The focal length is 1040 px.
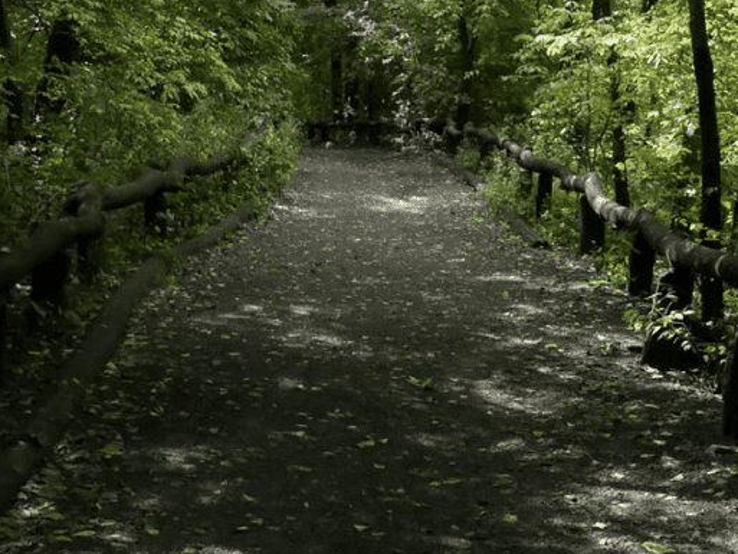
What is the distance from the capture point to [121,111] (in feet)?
35.8

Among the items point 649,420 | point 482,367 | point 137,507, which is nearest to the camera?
point 137,507

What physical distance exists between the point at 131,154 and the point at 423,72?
17.1 m

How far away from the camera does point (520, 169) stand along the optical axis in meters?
18.5

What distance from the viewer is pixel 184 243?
1161 centimetres

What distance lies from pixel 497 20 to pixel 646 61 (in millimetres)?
14757

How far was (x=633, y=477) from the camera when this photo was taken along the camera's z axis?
235 inches

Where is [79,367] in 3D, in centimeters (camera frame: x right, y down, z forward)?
(-191, 60, 705)

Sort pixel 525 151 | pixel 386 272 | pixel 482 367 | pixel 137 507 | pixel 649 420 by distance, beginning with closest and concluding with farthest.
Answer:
pixel 137 507
pixel 649 420
pixel 482 367
pixel 386 272
pixel 525 151

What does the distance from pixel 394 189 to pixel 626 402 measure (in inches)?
568

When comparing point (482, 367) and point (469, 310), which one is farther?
point (469, 310)

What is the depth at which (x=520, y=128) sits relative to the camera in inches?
836

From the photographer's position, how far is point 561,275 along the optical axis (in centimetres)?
1158

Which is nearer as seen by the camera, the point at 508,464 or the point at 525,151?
the point at 508,464

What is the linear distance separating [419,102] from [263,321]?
22225 mm

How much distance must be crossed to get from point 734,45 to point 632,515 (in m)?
4.69

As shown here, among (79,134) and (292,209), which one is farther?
(292,209)

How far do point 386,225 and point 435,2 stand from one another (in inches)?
451

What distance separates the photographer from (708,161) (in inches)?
307

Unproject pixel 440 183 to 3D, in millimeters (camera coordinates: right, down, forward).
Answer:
(1563, -2025, 22455)

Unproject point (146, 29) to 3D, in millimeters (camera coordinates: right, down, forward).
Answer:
(-2471, -2754, 11628)

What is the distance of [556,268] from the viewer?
12.0 metres

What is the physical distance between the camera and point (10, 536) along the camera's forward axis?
15.9 ft
